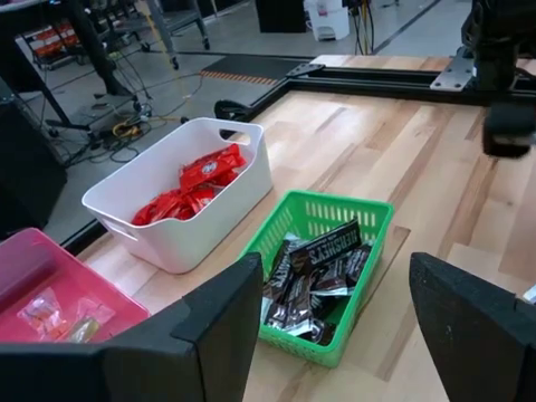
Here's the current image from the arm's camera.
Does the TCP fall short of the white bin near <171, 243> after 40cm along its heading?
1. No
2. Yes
1.
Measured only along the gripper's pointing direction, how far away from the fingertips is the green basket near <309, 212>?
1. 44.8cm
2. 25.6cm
2.
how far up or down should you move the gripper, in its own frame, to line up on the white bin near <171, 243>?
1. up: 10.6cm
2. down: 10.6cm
2.
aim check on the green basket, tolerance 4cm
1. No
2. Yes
1.
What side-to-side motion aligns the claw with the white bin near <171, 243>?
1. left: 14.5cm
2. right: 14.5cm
1.
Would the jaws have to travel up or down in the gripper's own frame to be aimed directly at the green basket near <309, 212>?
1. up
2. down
2.
